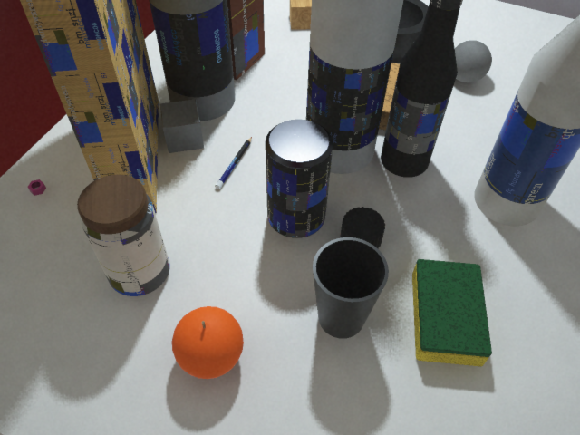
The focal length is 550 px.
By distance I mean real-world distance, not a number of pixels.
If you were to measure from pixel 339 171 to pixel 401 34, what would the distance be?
0.24 metres

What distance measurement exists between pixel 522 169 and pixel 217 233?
328 millimetres

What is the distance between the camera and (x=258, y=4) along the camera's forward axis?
28.93 inches

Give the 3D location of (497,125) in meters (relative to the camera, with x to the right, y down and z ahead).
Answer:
(0.273, -0.121, 0.723)

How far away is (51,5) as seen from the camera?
0.42 m

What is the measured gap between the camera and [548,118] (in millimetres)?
501

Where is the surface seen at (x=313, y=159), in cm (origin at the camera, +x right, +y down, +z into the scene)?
(2.2, -5.5, 51.5)

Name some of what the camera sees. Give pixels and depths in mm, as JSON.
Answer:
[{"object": "jar", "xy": [124, 234], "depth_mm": 479}, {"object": "sponge", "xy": [449, 314], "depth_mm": 522}, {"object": "pencil", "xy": [233, 164], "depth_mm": 665}, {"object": "cup", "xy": [347, 279], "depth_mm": 537}]

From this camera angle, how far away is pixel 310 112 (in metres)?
0.62

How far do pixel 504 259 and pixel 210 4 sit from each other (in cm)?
42.4

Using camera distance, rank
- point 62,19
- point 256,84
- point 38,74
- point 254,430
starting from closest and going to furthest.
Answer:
point 62,19 → point 254,430 → point 256,84 → point 38,74

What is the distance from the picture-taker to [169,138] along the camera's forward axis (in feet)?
2.18

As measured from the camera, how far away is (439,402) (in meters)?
0.50

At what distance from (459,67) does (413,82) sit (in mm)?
220

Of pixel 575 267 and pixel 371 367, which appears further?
pixel 575 267

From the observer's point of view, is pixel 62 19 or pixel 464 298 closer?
pixel 62 19

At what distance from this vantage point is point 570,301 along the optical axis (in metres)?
0.56

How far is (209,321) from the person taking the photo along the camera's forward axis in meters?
0.48
